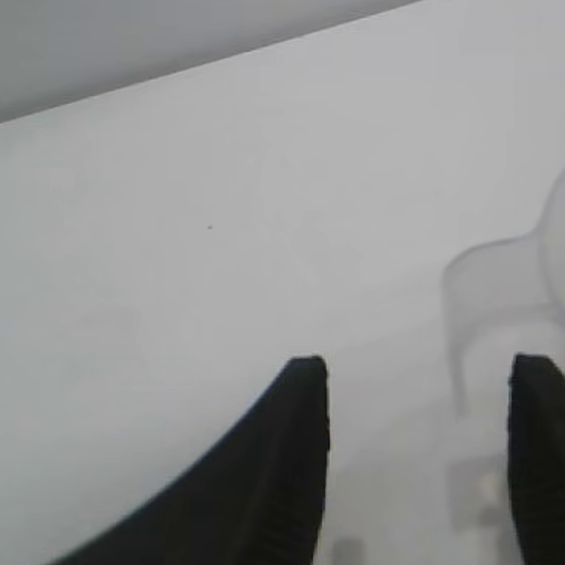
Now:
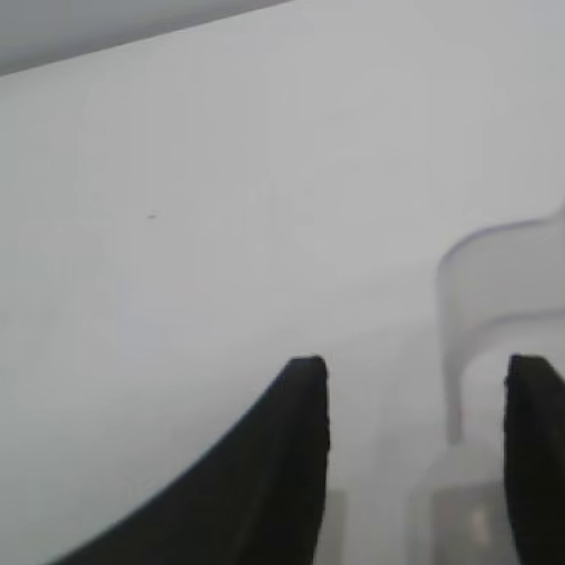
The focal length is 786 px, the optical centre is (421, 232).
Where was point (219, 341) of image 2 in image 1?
[259, 344]
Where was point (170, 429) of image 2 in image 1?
[221, 420]
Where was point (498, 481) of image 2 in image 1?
[502, 456]
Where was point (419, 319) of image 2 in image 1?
[431, 320]
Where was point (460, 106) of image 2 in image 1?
[463, 128]
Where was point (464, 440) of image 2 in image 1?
[472, 420]
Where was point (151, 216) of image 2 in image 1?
[194, 237]
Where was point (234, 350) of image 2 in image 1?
[272, 351]
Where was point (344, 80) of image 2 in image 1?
[359, 107]
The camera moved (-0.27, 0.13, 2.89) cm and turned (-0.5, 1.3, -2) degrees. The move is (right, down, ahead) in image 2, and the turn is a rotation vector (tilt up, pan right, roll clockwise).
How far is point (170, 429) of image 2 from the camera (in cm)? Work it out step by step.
Match in image 1: (221, 420)
Lens distortion: small
With the camera's turn undone = (221, 420) rotated by (0.5, -1.3, 2) degrees = (196, 406)
Shift in x = 196 − 170 = 26 px
Pixels from centre = 196 − 421 = -225 px
Depth = (focal length × move right − pixels from centre × move ahead) ÷ shift = (786 × (-0.27) − (-225) × 2.89) ÷ 26 = (-212.22 − (-650.25)) ÷ 26 = 438.03 ÷ 26 = 16.8 cm
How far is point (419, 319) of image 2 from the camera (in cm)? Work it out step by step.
Match in image 1: (431, 320)
Lens distortion: small
With the camera's turn undone = (431, 320) rotated by (0.5, -1.3, 2) degrees = (410, 313)
Shift in x = 410 − 419 = -9 px, too small to triangulate
Estimated depth ≈ 18.8 cm
